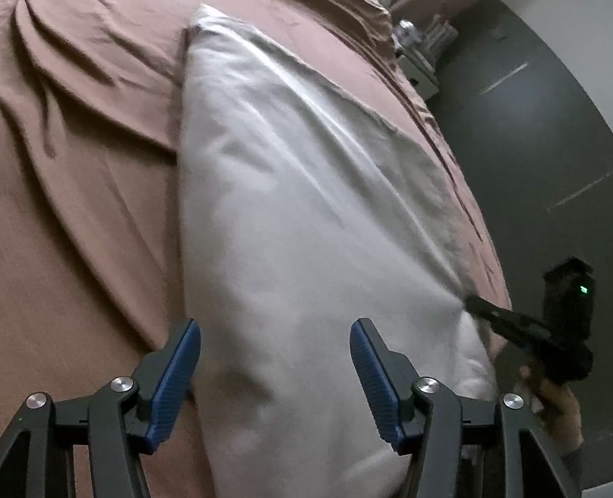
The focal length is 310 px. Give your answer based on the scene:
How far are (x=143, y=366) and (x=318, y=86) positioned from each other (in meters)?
0.29

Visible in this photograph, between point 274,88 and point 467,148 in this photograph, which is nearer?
point 274,88

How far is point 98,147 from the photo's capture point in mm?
144

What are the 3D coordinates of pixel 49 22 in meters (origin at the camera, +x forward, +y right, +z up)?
(0.131, -0.200, 0.183)

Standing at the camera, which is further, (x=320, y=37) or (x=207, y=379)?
(x=320, y=37)

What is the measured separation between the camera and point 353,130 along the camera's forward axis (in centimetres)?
28.9

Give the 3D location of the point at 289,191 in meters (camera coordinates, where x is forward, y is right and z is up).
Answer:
(0.192, -0.010, 0.036)

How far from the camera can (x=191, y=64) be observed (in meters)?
0.20

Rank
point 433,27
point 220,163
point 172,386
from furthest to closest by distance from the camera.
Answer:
point 433,27, point 220,163, point 172,386

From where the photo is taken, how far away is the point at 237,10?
0.33 m

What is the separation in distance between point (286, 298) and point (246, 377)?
0.152ft

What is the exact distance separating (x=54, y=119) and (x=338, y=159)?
0.21m

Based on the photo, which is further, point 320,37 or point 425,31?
point 425,31

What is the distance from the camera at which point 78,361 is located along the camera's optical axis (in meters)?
0.10

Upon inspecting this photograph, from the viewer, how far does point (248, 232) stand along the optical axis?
6.31 inches

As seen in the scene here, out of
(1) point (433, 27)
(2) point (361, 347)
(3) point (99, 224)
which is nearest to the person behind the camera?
(2) point (361, 347)

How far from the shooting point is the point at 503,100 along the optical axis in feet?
4.09

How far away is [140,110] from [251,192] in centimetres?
10.1

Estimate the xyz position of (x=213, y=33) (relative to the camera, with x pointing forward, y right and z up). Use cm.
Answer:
(22.2, -7.9, 19.6)

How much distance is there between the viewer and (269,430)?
0.428 feet

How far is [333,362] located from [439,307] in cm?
14.4

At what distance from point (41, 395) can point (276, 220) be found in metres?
0.14

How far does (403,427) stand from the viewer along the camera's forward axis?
0.07m
